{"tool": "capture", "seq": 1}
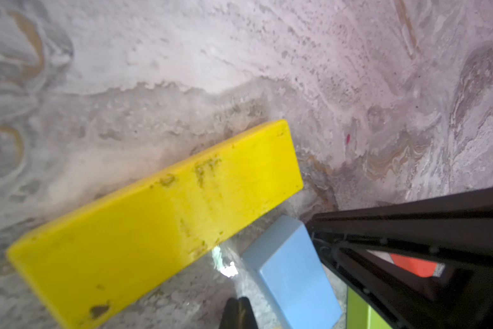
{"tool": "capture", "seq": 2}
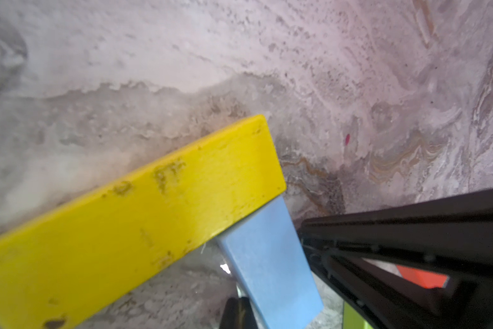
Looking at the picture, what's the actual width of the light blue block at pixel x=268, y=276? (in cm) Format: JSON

{"result_cm": 2.9}

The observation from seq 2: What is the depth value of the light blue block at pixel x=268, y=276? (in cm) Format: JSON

{"result_cm": 8.4}

